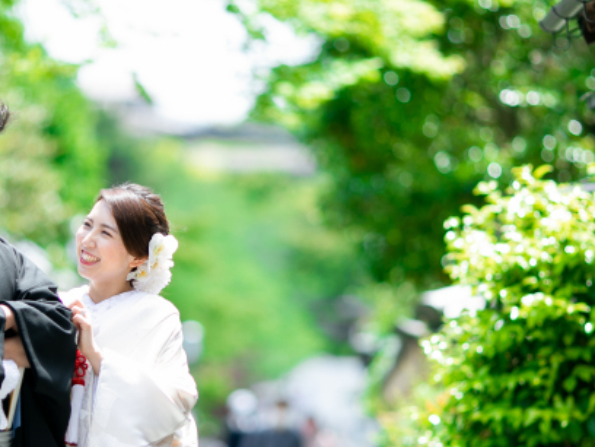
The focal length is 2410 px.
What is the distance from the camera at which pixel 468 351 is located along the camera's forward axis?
34.9 ft

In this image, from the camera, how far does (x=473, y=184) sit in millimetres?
23283

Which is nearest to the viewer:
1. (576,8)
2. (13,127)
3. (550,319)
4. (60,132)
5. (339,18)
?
(576,8)

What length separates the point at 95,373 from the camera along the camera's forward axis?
7.54 meters

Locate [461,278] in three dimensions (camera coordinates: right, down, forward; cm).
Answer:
(74, 25, 1096)

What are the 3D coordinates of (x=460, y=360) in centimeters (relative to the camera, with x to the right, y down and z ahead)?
(73, 61, 1088)

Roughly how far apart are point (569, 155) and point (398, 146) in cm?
479

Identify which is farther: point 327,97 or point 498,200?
point 327,97

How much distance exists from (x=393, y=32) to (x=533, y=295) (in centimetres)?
823

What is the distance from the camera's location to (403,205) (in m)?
25.2

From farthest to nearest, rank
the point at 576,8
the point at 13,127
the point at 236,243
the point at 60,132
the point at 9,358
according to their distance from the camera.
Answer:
1. the point at 236,243
2. the point at 60,132
3. the point at 13,127
4. the point at 576,8
5. the point at 9,358

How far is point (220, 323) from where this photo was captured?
66455mm

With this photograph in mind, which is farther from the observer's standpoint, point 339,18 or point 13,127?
point 13,127

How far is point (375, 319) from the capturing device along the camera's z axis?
39.6m

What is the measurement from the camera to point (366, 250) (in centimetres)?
2777

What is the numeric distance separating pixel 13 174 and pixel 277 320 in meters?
39.6

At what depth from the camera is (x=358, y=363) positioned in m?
57.4

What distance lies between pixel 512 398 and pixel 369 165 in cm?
1703

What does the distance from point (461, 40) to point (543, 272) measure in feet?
46.1

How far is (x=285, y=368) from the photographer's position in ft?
262

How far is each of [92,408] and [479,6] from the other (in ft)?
48.0

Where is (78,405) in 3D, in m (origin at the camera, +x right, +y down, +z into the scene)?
(-0.69, 0.57, 7.58)

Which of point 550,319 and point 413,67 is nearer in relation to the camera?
point 550,319
